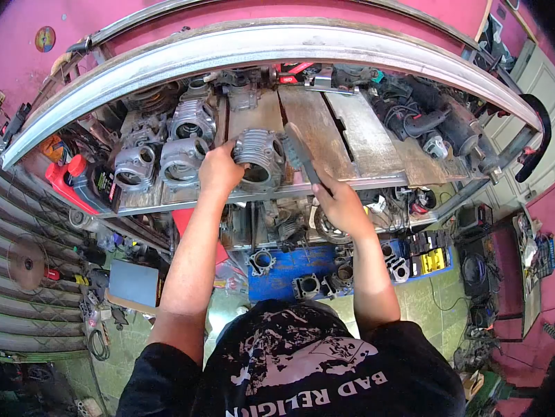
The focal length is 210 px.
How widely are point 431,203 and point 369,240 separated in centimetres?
99.2

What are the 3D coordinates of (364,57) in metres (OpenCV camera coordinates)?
(0.102, -0.171, 0.185)

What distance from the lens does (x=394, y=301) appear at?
35.2 centimetres

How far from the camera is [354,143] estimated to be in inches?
23.13

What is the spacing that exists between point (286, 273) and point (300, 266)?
2.99 inches

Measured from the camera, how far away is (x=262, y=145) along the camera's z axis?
0.442 meters

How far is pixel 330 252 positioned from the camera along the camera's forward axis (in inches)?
40.50

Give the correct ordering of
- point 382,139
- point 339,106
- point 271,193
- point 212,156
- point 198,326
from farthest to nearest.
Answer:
point 339,106, point 382,139, point 271,193, point 212,156, point 198,326

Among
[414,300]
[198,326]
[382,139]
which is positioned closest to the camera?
[198,326]

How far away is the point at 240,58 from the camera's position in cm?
18.0

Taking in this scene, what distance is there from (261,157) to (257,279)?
71.3cm

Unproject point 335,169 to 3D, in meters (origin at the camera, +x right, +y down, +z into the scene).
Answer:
(0.155, -0.101, 0.546)

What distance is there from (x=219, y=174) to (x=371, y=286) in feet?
1.144

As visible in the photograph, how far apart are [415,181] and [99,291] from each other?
7.379ft

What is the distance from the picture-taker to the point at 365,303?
358mm

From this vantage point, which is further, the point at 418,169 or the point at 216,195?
the point at 418,169

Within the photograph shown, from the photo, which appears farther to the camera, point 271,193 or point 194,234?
point 271,193

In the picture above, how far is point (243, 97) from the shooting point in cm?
60.9

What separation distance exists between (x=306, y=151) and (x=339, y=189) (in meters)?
0.121

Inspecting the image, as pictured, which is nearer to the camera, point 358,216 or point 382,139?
point 358,216

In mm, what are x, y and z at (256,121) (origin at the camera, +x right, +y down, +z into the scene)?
(-63, -271, 628)

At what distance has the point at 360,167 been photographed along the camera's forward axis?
0.553 m

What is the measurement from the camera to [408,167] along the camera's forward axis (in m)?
0.546
